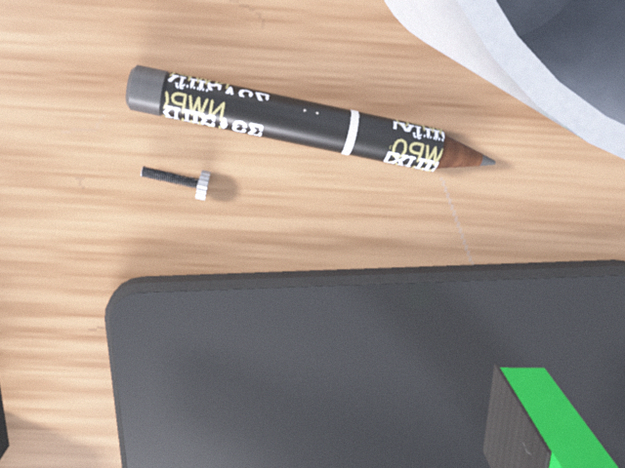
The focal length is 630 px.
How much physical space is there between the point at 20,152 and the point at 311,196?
0.239ft

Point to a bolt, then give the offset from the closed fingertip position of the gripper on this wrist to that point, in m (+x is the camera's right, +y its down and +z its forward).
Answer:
(180, 179), offset (-0.019, -0.048, 0.026)

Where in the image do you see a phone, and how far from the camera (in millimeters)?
[367,361], 167 millimeters

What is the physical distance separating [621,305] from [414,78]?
0.262ft

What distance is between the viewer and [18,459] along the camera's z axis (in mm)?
177

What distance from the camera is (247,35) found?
0.15m

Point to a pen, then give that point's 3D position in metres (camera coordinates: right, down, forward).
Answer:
[296, 121], at (-0.004, -0.026, 0.145)

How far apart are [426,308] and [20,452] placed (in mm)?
121

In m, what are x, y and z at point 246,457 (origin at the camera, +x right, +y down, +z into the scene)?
(-0.018, 0.061, 0.173)

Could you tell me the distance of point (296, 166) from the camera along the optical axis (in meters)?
0.16

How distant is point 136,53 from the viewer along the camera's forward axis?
0.486ft

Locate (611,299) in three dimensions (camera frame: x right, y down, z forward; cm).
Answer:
(7.7, 1.7, 16.7)

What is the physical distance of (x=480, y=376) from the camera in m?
0.17

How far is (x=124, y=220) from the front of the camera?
160mm

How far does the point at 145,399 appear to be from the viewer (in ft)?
0.54

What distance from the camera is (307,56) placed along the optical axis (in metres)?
0.15

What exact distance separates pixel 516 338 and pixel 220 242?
0.267 ft
